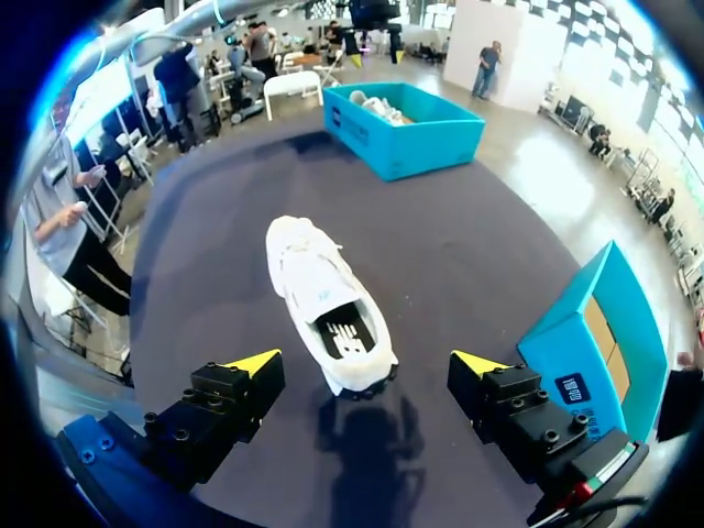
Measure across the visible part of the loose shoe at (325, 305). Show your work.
Actual size ~ 8.7 cm
Edges: (293, 323), (362, 285)
Apparent size = sqrt((362 - 293)**2 + (323 - 285)**2) = 79 px
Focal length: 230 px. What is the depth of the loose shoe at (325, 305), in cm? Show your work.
Distance from the camera = focal length * actual size / apparent size = 230 * 8.7 / 79 = 25.3 cm
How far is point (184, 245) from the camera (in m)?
0.381
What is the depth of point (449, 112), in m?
0.530
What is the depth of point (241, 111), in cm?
239.6
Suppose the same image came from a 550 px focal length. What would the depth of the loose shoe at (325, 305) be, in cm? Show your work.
Distance from the camera = focal length * actual size / apparent size = 550 * 8.7 / 79 = 60.6 cm
